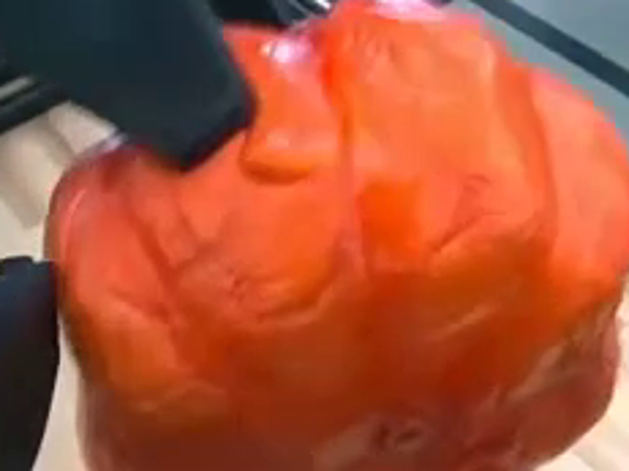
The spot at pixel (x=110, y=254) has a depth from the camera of 113 mm.
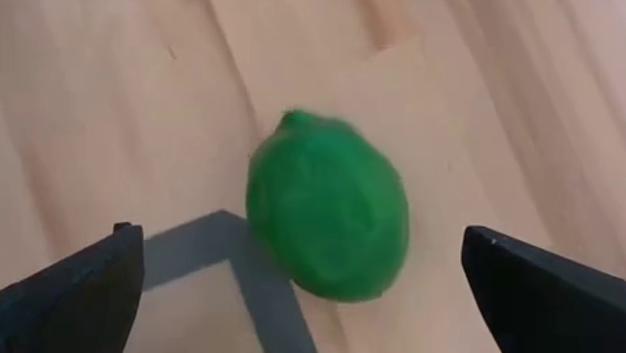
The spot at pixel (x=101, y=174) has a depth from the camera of 240 mm.
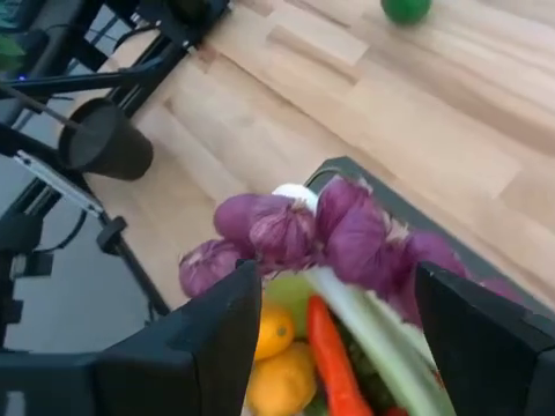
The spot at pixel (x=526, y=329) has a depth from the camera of 61 mm.
